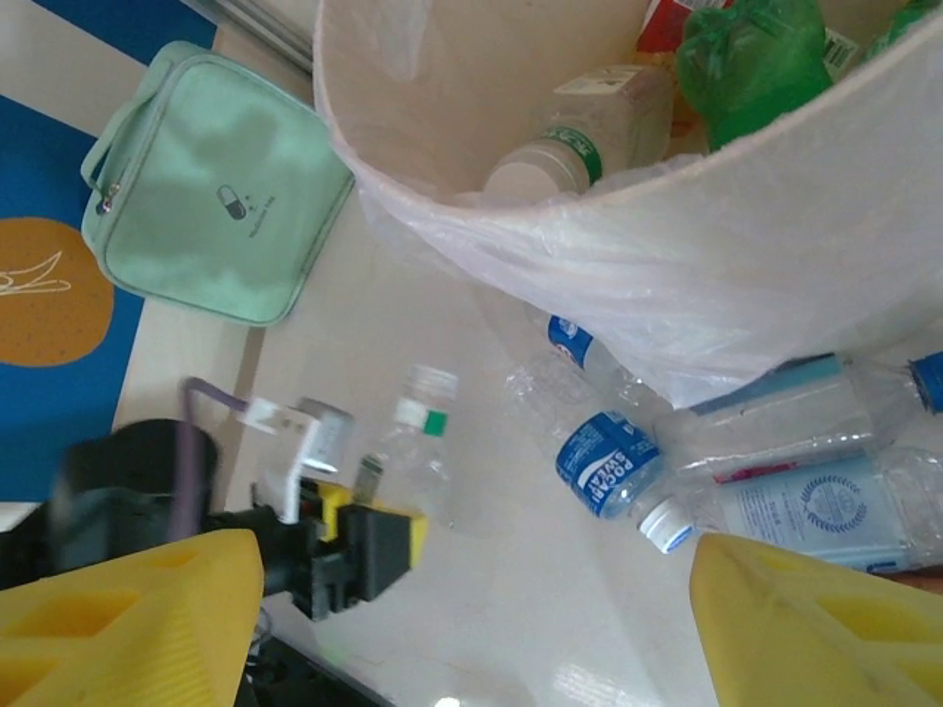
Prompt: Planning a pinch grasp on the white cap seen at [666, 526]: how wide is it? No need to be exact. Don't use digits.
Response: twenty-six millimetres

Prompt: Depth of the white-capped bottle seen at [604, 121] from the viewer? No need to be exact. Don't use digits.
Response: two hundred seventy-two millimetres

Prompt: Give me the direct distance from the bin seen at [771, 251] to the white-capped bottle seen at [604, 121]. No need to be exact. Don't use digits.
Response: one hundred fifty-nine millimetres

